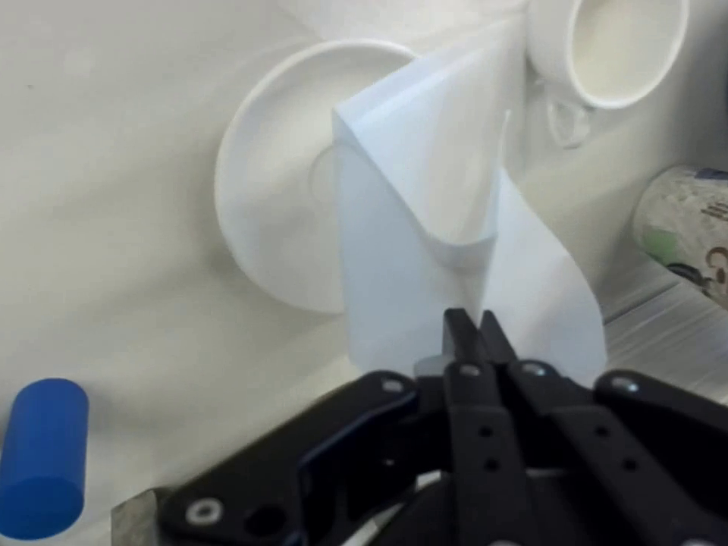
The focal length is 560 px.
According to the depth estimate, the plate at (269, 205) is 0.23 meters from the camera.
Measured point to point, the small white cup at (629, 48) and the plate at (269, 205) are 0.17 meters apart.
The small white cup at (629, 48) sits 0.25 meters from the camera.
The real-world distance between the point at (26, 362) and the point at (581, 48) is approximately 0.28 meters.
